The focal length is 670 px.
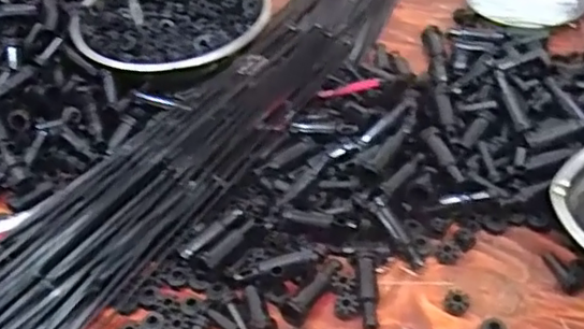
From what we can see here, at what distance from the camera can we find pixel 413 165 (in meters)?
0.613

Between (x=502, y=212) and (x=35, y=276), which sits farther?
(x=502, y=212)

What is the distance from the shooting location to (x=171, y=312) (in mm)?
539

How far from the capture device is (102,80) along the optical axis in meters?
0.731

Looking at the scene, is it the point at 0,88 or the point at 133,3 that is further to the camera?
the point at 133,3

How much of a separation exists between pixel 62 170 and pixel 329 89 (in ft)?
0.943

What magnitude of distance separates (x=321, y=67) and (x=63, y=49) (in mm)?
296

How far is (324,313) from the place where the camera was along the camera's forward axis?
54.7 cm

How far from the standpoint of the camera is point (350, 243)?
581 mm

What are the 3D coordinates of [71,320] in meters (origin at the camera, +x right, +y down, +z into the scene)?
(-0.175, 0.124, 0.528)

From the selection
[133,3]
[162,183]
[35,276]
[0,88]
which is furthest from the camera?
[133,3]

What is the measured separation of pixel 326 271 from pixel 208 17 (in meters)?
0.387

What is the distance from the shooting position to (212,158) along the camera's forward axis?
61.7 cm

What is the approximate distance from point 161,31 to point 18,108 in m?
0.184

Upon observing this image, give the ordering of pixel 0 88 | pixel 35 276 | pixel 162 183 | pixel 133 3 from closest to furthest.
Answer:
pixel 35 276, pixel 162 183, pixel 0 88, pixel 133 3

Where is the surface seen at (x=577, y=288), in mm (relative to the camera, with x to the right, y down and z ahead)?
(226, 98, 548)

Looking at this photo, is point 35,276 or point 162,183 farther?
point 162,183

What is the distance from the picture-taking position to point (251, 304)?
0.538m

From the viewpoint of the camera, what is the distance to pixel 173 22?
818mm

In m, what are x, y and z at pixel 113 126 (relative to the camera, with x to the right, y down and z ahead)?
(-0.182, -0.039, 0.675)

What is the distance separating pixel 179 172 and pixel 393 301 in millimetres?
214

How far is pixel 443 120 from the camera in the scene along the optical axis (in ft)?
2.119

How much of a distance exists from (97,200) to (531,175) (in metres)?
0.383
